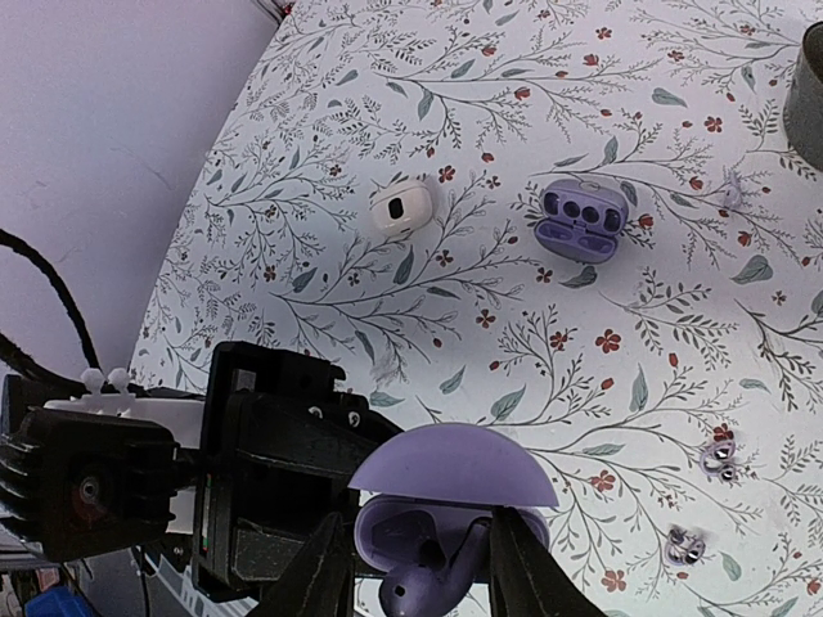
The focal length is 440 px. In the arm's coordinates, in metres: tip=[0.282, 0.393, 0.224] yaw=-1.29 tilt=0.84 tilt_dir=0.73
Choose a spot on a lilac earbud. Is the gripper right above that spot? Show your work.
Lilac earbud: at (425, 590)
Spot straight below the gripper: (427, 526)
Error right in the image ≈ -0.001 m
Error up in the image ≈ -0.016 m
Image right, in the arm's axes = (cos(yaw), sin(yaw)) = (cos(-1.29), sin(-1.29)) = (0.277, -0.961)
Image up, in the arm's axes = (-sin(yaw), cos(yaw)) = (0.961, 0.277)
Move = error right × image right + error up × image up = -0.001 × (0.277, -0.961) + (-0.016) × (0.961, 0.277) = (-0.016, -0.003) m
New position = tip + move = (0.282, 0.393) + (-0.016, -0.003) = (0.266, 0.390) m
Length of the move = √((-0.016)² + (-0.003)²) = 0.016 m
Lined up (within 0.02 m)? 0.016 < 0.02, so yes
